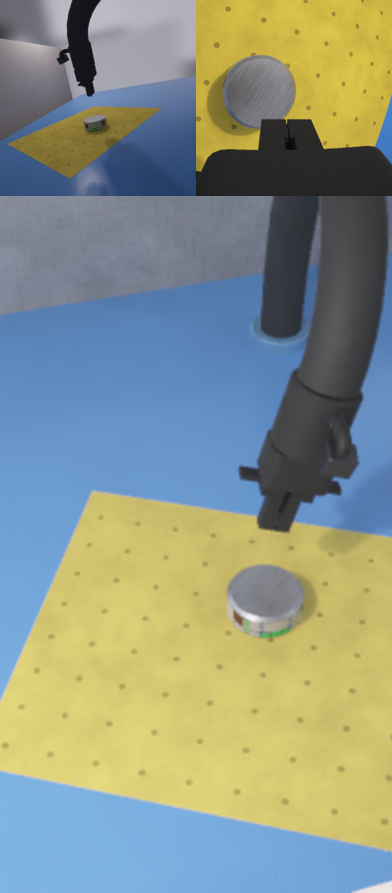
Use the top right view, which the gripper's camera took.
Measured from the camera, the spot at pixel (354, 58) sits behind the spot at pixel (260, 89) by 8cm.
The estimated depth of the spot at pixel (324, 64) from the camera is 28cm.
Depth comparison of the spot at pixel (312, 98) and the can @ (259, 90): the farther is the spot at pixel (312, 98).
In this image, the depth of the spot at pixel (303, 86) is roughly 27cm.
